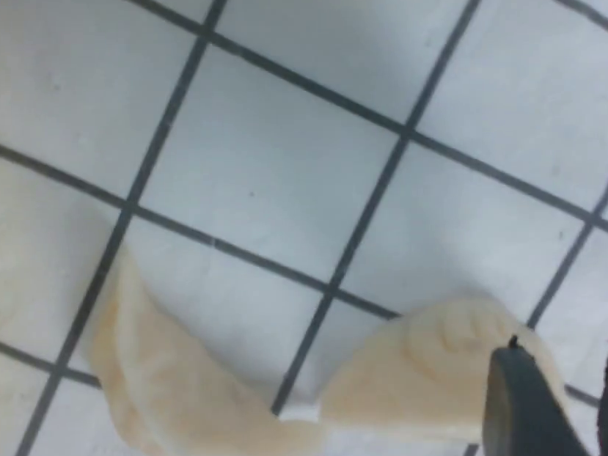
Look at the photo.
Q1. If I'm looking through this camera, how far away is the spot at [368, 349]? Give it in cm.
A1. About 15 cm.

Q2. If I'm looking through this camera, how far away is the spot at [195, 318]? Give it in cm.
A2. About 15 cm.

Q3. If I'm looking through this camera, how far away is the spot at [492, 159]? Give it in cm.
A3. About 15 cm.

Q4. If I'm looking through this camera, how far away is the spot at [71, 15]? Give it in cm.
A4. About 14 cm.

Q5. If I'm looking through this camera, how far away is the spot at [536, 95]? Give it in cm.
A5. About 15 cm.

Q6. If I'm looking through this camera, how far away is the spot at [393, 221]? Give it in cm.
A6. About 15 cm.

